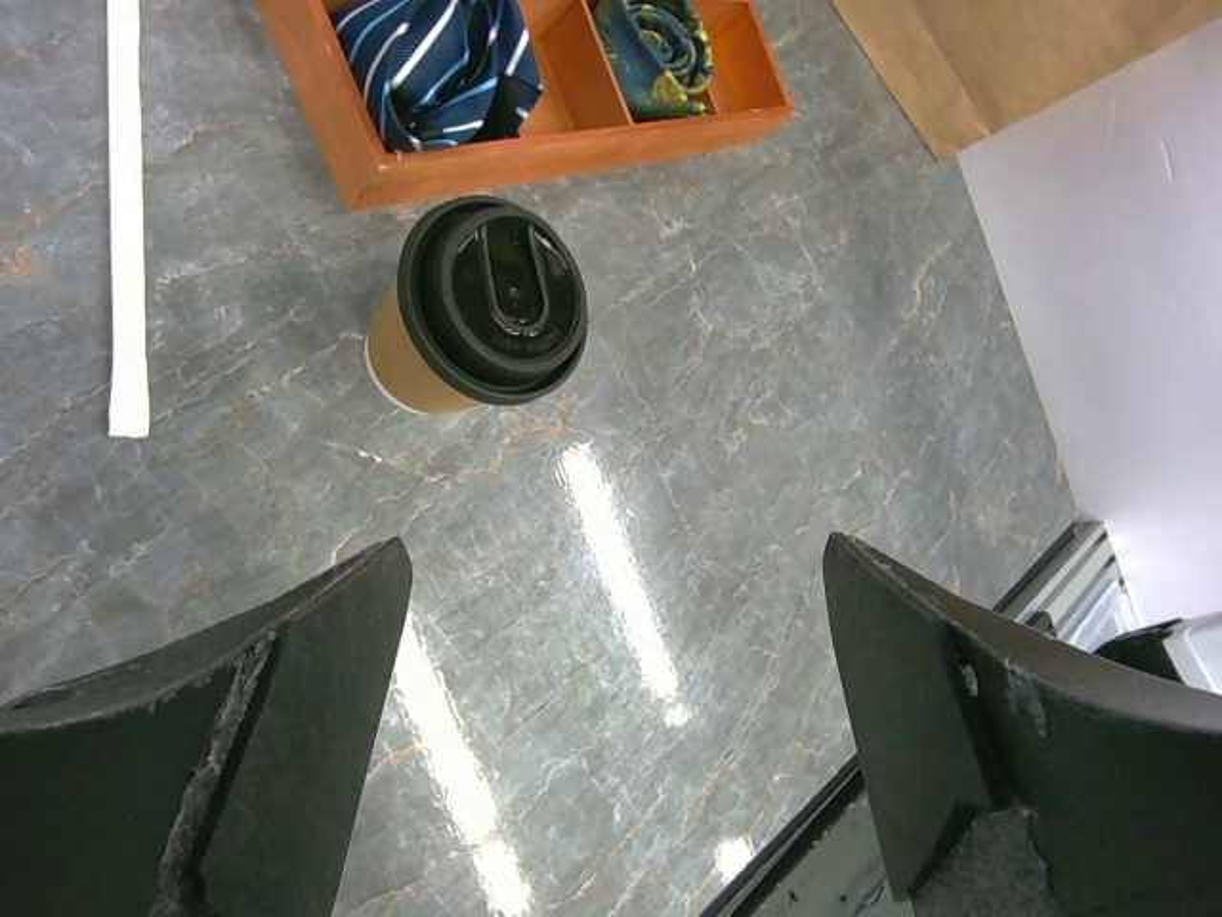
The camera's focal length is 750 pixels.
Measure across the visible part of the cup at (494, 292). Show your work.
Actual size ~ 9.9 cm
Edge pixels: (446, 411), (528, 212)
Size in the image = sqrt((528 - 446)**2 + (411 - 212)**2) = 215 px
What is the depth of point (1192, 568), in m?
0.822
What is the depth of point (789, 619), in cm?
52.8
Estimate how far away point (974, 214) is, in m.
0.818
